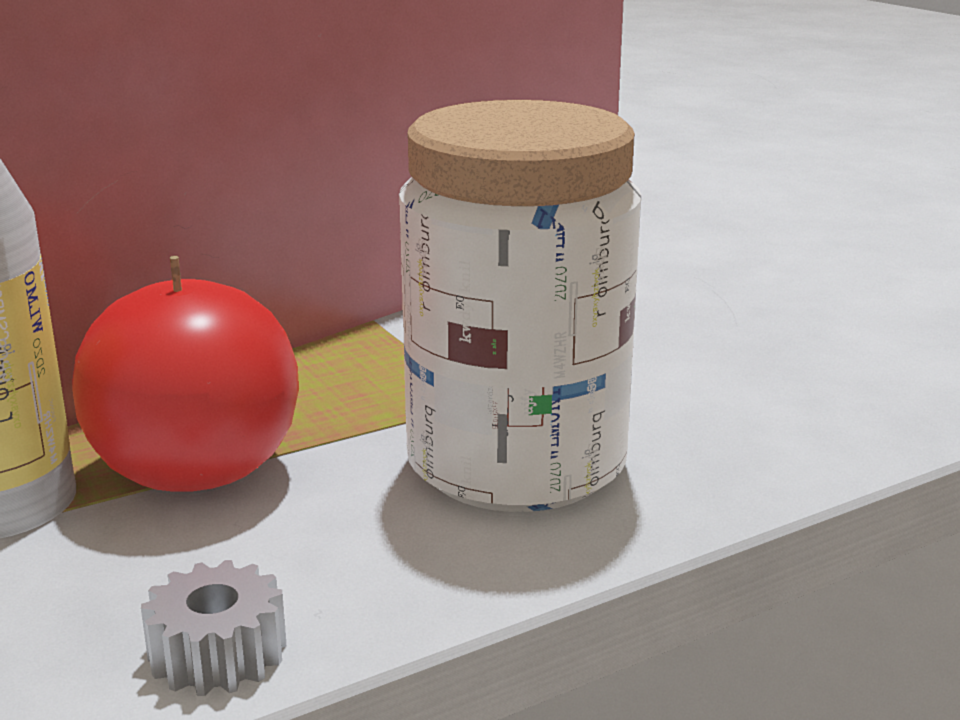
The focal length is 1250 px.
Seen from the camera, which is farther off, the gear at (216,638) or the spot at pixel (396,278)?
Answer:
That would be the spot at pixel (396,278).
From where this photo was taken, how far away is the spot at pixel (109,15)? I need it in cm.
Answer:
About 39 cm.
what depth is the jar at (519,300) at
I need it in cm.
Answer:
Around 34 cm.
